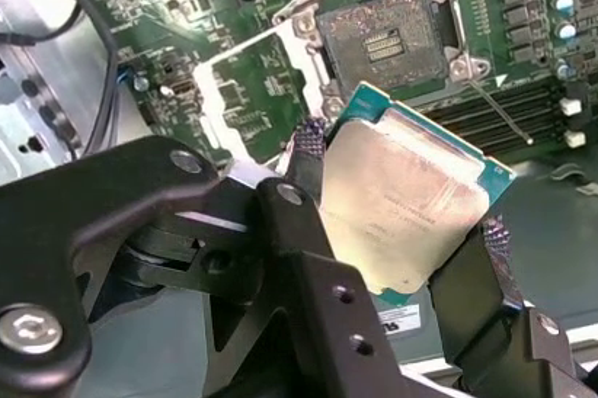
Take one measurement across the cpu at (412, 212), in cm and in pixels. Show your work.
Physical size ≈ 4.2 cm
Edges: (323, 159), (461, 242)
Size in pixels = sqrt((461 - 323)^2 + (242 - 159)^2) = 161 px
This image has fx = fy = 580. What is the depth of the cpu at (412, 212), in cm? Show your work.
Depth = focal length * physical size / size in pixels = 580 * 4.2 / 161 = 15.1 cm
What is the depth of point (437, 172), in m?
0.138
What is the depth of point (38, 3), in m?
0.310
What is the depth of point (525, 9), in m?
0.287
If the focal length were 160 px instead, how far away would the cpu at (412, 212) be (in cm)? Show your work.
Depth = focal length * physical size / size in pixels = 160 * 4.2 / 161 = 4.2 cm
